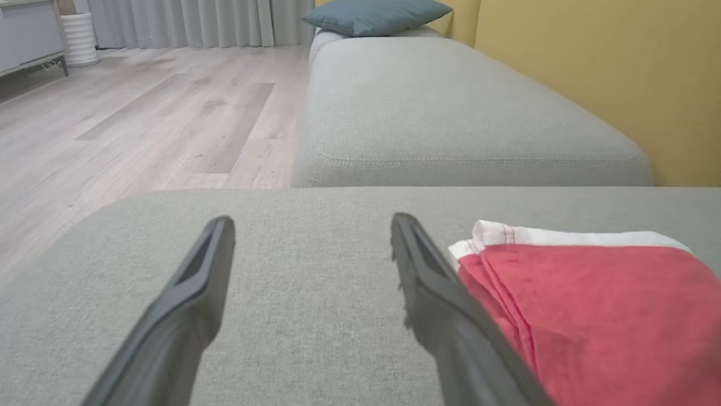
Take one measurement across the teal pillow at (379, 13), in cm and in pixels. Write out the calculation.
Actual span: about 64.5 cm
Opposite edges: (302, 18), (451, 9)
Apparent span = sqrt((451 - 302)^2 + (18 - 9)^2) = 149 px
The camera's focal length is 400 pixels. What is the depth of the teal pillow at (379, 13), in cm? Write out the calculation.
Depth = focal length * actual span / apparent span = 400 * 64.5 / 149 = 173.2 cm
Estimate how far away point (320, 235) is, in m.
0.356
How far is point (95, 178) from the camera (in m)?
1.311
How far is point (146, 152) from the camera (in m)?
1.486
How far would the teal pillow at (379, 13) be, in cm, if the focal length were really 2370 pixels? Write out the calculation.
Depth = focal length * actual span / apparent span = 2370 * 64.5 / 149 = 1025.9 cm
